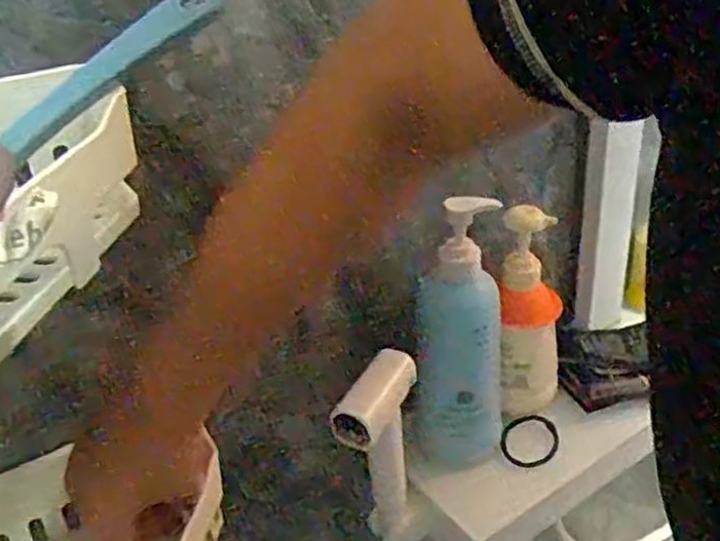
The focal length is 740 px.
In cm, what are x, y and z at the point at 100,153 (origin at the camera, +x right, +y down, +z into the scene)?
(-12.4, -5.6, 35.4)

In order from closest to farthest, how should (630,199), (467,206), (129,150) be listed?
(129,150), (467,206), (630,199)

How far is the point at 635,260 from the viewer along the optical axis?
764 mm

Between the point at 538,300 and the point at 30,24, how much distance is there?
439 millimetres

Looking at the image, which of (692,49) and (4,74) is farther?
(4,74)

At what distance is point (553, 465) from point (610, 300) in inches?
8.71

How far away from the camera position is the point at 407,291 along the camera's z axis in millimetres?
544

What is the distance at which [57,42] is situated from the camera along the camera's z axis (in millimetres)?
382

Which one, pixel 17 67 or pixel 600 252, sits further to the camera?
pixel 600 252

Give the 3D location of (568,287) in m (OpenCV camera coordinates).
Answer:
(0.213, 0.017, 0.747)

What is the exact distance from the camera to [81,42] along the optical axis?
38.9cm

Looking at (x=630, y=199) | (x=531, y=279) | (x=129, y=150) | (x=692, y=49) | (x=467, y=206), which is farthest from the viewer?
(x=630, y=199)

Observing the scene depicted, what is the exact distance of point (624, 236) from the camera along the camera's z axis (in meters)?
0.743

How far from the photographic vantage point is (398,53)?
0.458m

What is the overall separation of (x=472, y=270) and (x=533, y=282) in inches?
3.66

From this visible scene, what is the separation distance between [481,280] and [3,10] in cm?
36.0

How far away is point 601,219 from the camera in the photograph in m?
0.724

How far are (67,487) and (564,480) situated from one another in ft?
1.242

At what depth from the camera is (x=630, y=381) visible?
2.225 ft

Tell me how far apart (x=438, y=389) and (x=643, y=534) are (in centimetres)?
49.5

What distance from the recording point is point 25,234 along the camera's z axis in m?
0.229

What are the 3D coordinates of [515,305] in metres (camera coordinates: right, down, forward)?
(0.133, 0.029, 0.627)

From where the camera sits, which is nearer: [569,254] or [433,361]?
[433,361]
